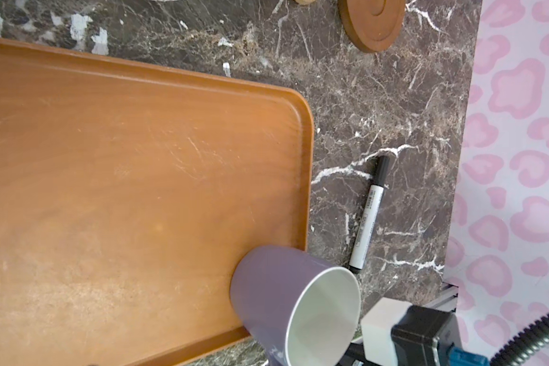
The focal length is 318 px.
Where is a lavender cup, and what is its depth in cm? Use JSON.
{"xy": [272, 303], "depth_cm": 24.2}
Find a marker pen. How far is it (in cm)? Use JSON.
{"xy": [367, 214], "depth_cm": 40.0}
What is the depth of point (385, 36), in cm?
36.7
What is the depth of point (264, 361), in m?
0.345
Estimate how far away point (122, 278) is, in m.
0.239
